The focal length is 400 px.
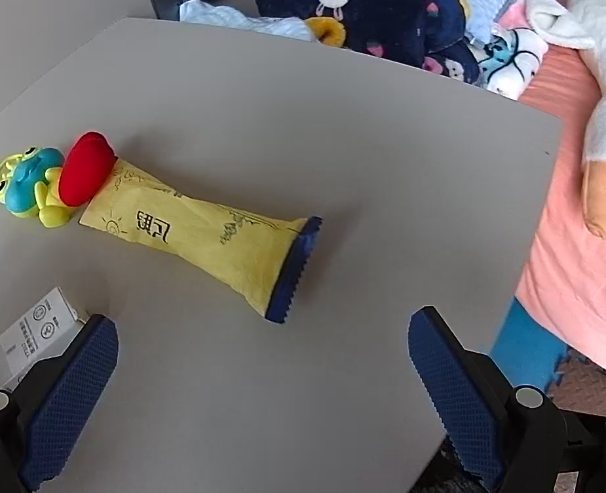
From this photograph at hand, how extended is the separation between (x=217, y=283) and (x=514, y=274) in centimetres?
13.9

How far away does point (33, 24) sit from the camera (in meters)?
0.320

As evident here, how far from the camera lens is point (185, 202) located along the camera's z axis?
17.5cm

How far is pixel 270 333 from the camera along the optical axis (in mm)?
170

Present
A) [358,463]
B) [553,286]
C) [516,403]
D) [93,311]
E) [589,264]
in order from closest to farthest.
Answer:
[516,403] < [358,463] < [93,311] < [589,264] < [553,286]

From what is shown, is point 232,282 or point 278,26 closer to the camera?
point 232,282

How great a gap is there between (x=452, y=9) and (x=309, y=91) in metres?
0.281

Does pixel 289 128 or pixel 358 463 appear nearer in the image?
pixel 358 463

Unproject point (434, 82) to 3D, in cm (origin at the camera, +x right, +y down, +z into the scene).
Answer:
(9.1, -10.8, 24.6)

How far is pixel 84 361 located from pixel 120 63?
342 millimetres

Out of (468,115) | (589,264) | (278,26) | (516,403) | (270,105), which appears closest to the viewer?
(516,403)

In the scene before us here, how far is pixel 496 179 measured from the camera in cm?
19.7

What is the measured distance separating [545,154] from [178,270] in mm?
214

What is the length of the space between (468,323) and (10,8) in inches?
19.21

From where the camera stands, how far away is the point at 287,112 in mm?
248

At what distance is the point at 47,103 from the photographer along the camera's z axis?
0.320 metres

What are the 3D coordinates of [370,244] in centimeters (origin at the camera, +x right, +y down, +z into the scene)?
(3.2, -0.1, 18.8)

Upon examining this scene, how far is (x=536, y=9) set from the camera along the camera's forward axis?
2.047 feet

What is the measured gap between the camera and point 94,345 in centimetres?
9.4

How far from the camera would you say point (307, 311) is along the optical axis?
17.3 cm

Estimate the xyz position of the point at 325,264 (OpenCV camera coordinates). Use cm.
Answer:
(1.1, 0.8, 18.5)

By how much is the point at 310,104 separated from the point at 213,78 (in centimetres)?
8.9

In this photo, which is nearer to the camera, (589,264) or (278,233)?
(278,233)
